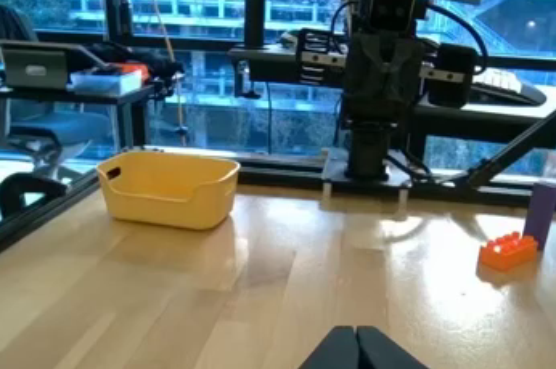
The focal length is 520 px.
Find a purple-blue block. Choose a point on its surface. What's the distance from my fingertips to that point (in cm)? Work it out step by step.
Where the fingertips would meet: at (355, 350), depth ~ 11.0 cm
Purple-blue block: at (547, 193), depth ~ 59.0 cm
Ahead = object depth - fingertip depth = 59.0 - 11.0 = 48.0 cm
Right of the fingertips ~ 26.4 cm
Down from the fingertips ~ -9.5 cm
Straight-line distance = sqrt(ahead**2 + right**2 + down**2) = sqrt(48.0**2 + 26.4**2 + (-9.5)**2) = 55.6 cm
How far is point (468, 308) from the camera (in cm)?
48.1
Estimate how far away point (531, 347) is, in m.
0.431
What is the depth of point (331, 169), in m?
0.767
